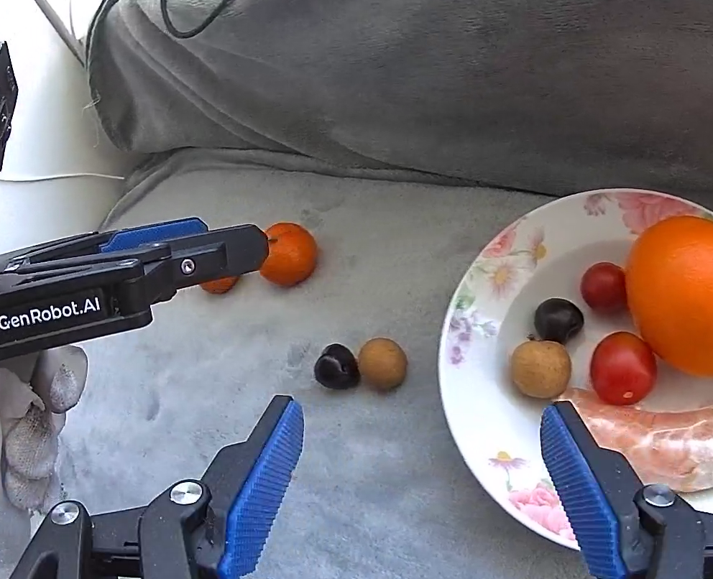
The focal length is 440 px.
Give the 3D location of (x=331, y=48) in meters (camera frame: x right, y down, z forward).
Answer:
(-0.017, -0.131, 0.217)

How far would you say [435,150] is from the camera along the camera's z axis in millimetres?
275

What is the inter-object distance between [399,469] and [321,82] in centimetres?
22.8

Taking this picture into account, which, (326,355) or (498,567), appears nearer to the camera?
(498,567)

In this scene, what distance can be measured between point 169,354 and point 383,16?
0.267 meters

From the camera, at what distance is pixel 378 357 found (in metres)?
0.224

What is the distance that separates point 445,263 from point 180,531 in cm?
22.0

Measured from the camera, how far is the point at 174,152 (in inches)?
17.66

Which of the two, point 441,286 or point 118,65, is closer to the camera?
point 441,286

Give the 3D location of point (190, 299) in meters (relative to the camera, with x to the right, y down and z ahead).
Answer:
(-0.131, 0.007, 0.334)

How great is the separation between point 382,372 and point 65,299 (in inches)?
6.07

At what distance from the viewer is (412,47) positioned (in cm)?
19.5

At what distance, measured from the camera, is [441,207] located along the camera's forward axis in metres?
0.283

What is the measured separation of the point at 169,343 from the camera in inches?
12.54

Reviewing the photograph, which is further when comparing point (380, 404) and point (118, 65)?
point (118, 65)

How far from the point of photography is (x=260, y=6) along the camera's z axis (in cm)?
19.6

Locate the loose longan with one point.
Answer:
[382,364]

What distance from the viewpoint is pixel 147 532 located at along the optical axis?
0.063 meters
